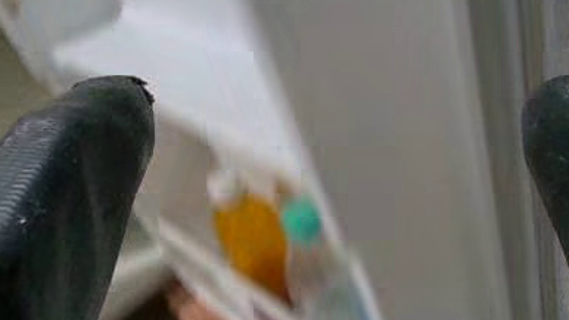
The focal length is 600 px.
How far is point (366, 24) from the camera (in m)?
0.247
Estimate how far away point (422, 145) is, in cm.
29.1
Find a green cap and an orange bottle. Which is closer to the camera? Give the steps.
Green cap: at (298, 216), depth ≈ 45.3 cm
Orange bottle: at (249, 233), depth ≈ 53.4 cm
Comparison: 45.3 < 53.4
Closer to the camera: green cap
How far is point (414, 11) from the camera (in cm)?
25.3
